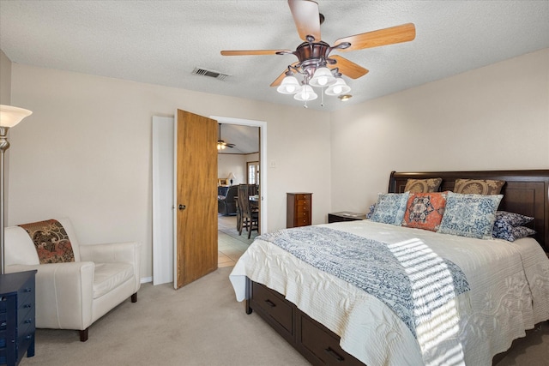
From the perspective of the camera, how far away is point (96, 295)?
225cm

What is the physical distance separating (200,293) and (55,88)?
9.30 ft

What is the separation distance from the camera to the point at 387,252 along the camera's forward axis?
1.97m

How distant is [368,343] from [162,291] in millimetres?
2645

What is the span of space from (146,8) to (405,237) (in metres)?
2.79

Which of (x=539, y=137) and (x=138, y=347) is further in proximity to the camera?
(x=539, y=137)

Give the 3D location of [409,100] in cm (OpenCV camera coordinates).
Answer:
(187, -114, 370)

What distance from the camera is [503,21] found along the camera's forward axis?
209cm

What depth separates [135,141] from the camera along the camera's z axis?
3.41 metres

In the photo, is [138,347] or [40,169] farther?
[40,169]

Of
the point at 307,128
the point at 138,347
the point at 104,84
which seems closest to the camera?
the point at 138,347

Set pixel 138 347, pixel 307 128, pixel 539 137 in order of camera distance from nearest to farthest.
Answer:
pixel 138 347, pixel 539 137, pixel 307 128

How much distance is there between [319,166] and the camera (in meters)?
4.99

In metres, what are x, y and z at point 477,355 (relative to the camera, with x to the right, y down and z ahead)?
(1.13, 0.96, 1.49)

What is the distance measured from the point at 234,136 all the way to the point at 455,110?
24.7ft

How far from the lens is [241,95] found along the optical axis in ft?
13.3

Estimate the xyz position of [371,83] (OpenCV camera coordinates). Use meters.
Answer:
(1.27, -1.30, 3.50)

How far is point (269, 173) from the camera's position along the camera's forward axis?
14.6 feet

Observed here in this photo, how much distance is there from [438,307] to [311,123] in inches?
155

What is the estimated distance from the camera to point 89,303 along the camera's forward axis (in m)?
2.16

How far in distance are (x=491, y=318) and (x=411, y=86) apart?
2.93 metres

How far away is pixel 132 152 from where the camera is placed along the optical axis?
339 centimetres

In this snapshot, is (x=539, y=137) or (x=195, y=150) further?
(x=195, y=150)
